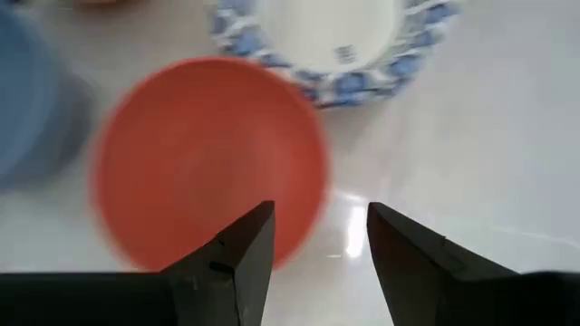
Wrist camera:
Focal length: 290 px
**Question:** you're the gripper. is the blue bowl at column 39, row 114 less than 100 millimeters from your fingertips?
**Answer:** No

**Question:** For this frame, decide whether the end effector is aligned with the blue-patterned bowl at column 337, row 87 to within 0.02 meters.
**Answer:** No

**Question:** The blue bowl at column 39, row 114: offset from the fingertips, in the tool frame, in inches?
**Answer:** 6.8 inches to the left, 0.8 inches up and 3.5 inches forward

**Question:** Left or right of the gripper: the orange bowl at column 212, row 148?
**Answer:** Left

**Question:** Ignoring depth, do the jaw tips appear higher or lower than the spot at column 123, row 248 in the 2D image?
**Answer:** Higher

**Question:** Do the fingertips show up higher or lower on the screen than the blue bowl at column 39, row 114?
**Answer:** Lower

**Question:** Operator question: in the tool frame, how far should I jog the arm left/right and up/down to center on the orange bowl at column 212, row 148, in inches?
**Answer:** 3.3 inches to the left and 0.9 inches down

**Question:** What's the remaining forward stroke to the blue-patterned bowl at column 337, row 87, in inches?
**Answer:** Roughly 5.3 inches

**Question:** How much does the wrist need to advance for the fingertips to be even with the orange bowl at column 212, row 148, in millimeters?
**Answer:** Roughly 155 millimeters

